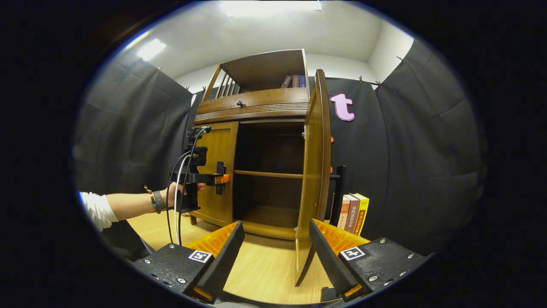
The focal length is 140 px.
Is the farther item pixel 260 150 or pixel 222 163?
pixel 260 150

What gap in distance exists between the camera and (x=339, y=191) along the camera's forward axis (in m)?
0.19

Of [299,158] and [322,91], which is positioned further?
[299,158]

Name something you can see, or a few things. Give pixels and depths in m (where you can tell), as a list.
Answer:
- drawer knob (239, 102): 0.515 m
- light wooden table (265, 269)
- wooden shoe cabinet (256, 105): 0.516 m

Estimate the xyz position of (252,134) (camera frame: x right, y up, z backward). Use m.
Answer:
(-0.118, 0.141, -0.729)

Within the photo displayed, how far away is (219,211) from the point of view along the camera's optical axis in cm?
51.5

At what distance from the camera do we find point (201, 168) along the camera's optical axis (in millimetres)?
547

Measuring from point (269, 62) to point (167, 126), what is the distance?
104.7 centimetres

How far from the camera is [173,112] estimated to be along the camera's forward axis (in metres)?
0.98

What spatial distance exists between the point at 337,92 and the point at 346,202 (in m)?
0.96

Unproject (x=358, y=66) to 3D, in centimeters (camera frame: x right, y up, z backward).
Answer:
(106.4, 129.3, -109.7)

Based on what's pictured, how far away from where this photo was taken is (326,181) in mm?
166

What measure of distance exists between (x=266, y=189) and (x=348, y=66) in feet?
5.57

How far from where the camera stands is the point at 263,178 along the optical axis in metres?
0.85

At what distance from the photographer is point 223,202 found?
51.3cm

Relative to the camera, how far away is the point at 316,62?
1.12 m

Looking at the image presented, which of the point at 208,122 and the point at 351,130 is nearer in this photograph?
the point at 208,122

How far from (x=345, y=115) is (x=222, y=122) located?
0.85m
